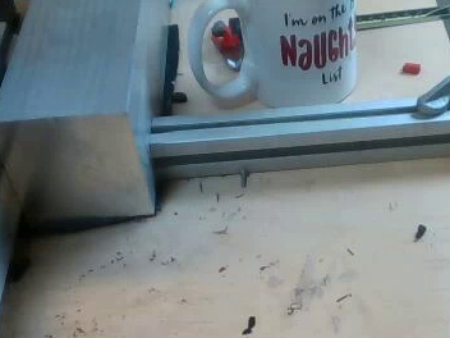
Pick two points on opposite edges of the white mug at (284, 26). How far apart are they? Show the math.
Physical size ≈ 11.1 cm
Edge pixels: (191, 26), (354, 26)
Apparent size = 354 - 191 = 163 px
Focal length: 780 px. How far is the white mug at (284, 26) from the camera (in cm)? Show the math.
Depth = focal length · physical size / apparent size = 780 · 11.1 / 163 = 53.1 cm
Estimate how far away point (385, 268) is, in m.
0.456
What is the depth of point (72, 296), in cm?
45.1
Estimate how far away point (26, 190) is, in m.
0.467
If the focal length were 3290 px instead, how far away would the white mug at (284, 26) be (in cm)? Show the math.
Depth = focal length · physical size / apparent size = 3290 · 11.1 / 163 = 224.0 cm
